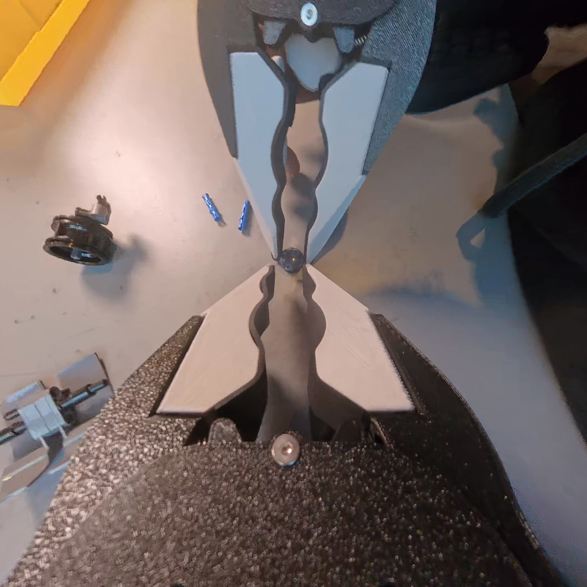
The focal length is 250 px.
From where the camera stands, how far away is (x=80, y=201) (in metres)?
0.185

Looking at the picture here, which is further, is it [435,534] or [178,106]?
[178,106]

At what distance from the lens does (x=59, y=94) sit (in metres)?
0.216

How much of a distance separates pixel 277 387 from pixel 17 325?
17.0 centimetres

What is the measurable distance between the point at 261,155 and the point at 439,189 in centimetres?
14.5

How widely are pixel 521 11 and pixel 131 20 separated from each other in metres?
0.356

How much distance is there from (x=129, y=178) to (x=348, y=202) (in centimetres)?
17.2

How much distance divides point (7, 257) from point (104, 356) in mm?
105

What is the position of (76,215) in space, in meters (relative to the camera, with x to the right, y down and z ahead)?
(-0.135, -0.048, 0.154)

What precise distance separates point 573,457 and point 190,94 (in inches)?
14.72

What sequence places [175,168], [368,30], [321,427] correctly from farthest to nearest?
[175,168], [321,427], [368,30]

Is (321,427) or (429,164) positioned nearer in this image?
(321,427)

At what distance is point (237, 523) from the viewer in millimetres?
42

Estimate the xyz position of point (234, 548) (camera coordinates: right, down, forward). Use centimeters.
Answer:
(-1.0, 4.1, 4.0)

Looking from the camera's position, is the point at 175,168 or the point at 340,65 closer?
the point at 340,65

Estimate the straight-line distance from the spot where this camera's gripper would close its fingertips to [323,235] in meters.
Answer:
0.028

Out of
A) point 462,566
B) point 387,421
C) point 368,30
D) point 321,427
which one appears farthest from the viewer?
point 321,427

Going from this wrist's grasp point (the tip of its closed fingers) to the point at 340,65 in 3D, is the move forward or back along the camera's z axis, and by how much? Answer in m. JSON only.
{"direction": "back", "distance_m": 0.034}

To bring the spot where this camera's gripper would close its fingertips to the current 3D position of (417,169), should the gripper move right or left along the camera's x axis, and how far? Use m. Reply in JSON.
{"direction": "right", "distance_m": 0.098}

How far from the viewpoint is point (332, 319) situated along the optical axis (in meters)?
0.094

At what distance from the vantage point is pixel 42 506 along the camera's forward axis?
12.8 cm

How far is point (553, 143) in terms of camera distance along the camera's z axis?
17.3cm

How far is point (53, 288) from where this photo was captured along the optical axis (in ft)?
0.538

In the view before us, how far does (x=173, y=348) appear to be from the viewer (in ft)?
0.266

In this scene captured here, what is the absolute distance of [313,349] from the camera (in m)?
0.155

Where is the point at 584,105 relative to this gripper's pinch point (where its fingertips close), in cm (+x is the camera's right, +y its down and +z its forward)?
(19.7, -11.3, 1.4)

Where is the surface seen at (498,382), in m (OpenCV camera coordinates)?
(0.125, 0.054, 0.150)
